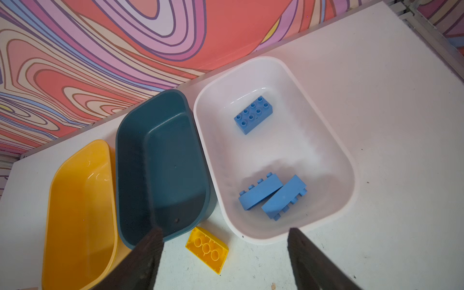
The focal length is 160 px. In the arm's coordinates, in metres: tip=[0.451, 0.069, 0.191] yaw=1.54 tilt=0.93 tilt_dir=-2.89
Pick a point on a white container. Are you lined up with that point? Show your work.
White container: pixel (292, 145)
Where the gripper would land, going straight down: (257, 227)
Gap right in the picture: about 0.064 m
Gap up in the picture: about 0.113 m
Picture right, in the arm's axes = (cos(yaw), sin(yaw)) = (cos(1.54), sin(1.54)) = (0.031, 1.000)
Picture up, in the arm's axes = (-sin(yaw), cos(yaw)) = (-1.000, 0.031)
Move = gap right * picture right + gap up * picture up = 0.064 * (0.031, 1.000) + 0.113 * (-1.000, 0.031) = (-0.111, 0.068) m
Goal = tip + move = (0.451, 0.069) + (-0.111, 0.068) = (0.340, 0.137) m
Length of the move = sqrt((-0.111)^2 + 0.068^2) = 0.130 m
Lined up (within 0.02 m)? 0.130 >= 0.02, so no
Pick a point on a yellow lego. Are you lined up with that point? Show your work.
Yellow lego: pixel (203, 245)
Where the gripper would land, going straight down: (257, 227)
Gap right in the picture: about -0.084 m
Gap up in the picture: about -0.024 m
Picture right, in the arm's axes = (cos(yaw), sin(yaw)) = (cos(1.54), sin(1.54)) = (0.031, 1.000)
Picture up, in the arm's axes = (-sin(yaw), cos(yaw)) = (-1.000, 0.031)
Move = gap right * picture right + gap up * picture up = -0.084 * (0.031, 1.000) + (-0.024) * (-1.000, 0.031) = (0.021, -0.085) m
Goal = tip + move = (0.451, 0.069) + (0.021, -0.085) = (0.472, -0.016) m
Length of the move = sqrt(0.021^2 + (-0.085)^2) = 0.088 m
Lined up (within 0.02 m)? 0.088 >= 0.02, so no
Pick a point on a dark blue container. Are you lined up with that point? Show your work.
Dark blue container: pixel (165, 189)
Where the gripper would land, going straight down: (257, 227)
Gap right in the picture: about -0.177 m
Gap up in the picture: about 0.061 m
Picture right, in the arm's axes = (cos(yaw), sin(yaw)) = (cos(1.54), sin(1.54)) = (0.031, 1.000)
Picture up, in the arm's axes = (-sin(yaw), cos(yaw)) = (-1.000, 0.031)
Move = gap right * picture right + gap up * picture up = -0.177 * (0.031, 1.000) + 0.061 * (-1.000, 0.031) = (-0.066, -0.175) m
Goal = tip + move = (0.451, 0.069) + (-0.066, -0.175) = (0.385, -0.106) m
Length of the move = sqrt((-0.066)^2 + (-0.175)^2) = 0.187 m
Lined up (within 0.02 m)? 0.187 >= 0.02, so no
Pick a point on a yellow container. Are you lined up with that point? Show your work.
Yellow container: pixel (86, 249)
Where the gripper would land, going straight down: (257, 227)
Gap right in the picture: about -0.356 m
Gap up in the picture: about -0.041 m
Picture right, in the arm's axes = (cos(yaw), sin(yaw)) = (cos(1.54), sin(1.54)) = (0.031, 1.000)
Picture up, in the arm's axes = (-sin(yaw), cos(yaw)) = (-1.000, 0.031)
Move = gap right * picture right + gap up * picture up = -0.356 * (0.031, 1.000) + (-0.041) * (-1.000, 0.031) = (0.030, -0.357) m
Goal = tip + move = (0.451, 0.069) + (0.030, -0.357) = (0.481, -0.288) m
Length of the move = sqrt(0.030^2 + (-0.357)^2) = 0.358 m
Lined up (within 0.02 m)? 0.358 >= 0.02, so no
